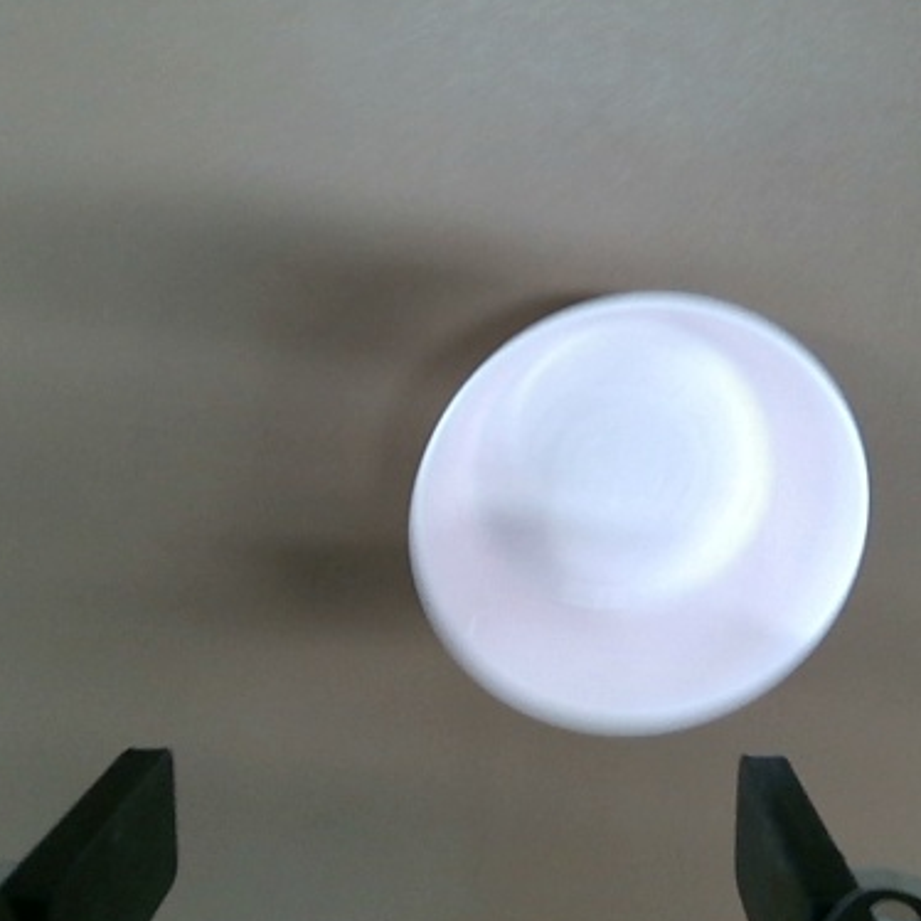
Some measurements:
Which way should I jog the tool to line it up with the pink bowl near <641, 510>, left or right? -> right
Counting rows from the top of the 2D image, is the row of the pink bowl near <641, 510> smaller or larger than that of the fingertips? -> smaller
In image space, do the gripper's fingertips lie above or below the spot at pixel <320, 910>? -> above
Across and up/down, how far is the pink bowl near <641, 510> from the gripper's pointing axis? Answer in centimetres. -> right: 4.7, up: 2.1
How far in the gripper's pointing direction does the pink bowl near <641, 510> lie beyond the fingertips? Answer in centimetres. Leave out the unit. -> 13.1
